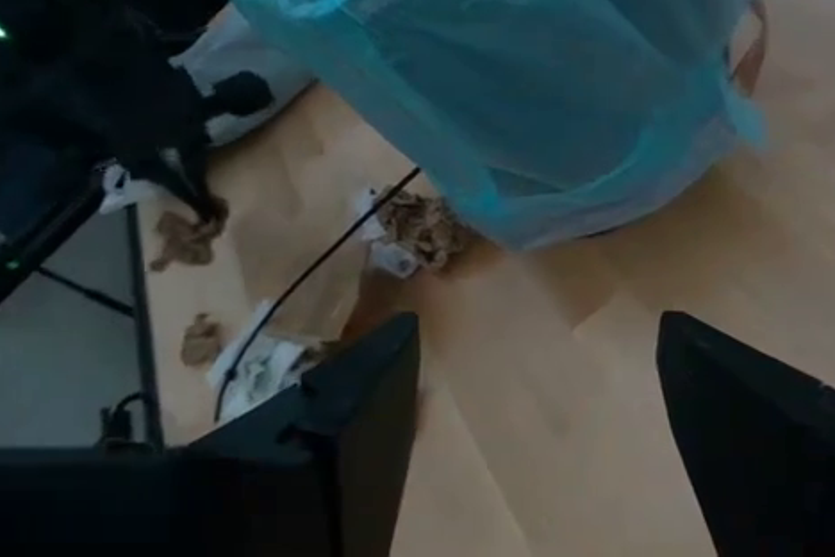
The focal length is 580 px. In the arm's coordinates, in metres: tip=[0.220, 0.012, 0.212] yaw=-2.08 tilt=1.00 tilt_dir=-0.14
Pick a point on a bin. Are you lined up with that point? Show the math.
Bin: pixel (491, 59)
Where the gripper would land if lowered vertically: (730, 489)
Error right in the picture ≈ -0.023 m
Error up in the picture ≈ 0.118 m
Picture right, in the arm's axes = (cos(yaw), sin(yaw)) = (cos(-2.08), sin(-2.08)) = (-0.487, -0.873)
Picture up, in the arm's axes = (-sin(yaw), cos(yaw)) = (0.873, -0.487)
Move = error right × picture right + error up × picture up = -0.023 × (-0.487, -0.873) + 0.118 × (0.873, -0.487) = (0.114, -0.037) m
New position = tip + move = (0.220, 0.012) + (0.114, -0.037) = (0.334, -0.025) m
Length of the move = √(0.114² + (-0.037)²) = 0.120 m
Lined up (within 0.02 m)? 0.120 ≥ 0.02, so no
